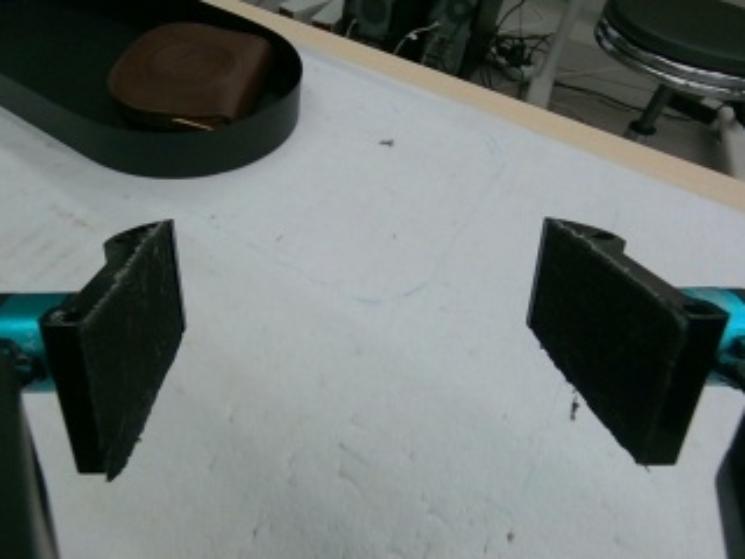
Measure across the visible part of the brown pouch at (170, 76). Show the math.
True span ≈ 9.4 cm
Edge pixels: (110, 76), (266, 76)
Apparent span = 266 - 110 = 156 px
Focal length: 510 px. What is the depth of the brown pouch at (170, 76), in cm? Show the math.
Depth = focal length · true span / apparent span = 510 · 9.4 / 156 = 30.7 cm
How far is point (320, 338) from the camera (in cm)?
22.0
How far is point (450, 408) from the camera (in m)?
0.201
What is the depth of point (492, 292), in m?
0.244
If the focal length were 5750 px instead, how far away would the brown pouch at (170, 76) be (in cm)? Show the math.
Depth = focal length · true span / apparent span = 5750 · 9.4 / 156 = 346.5 cm
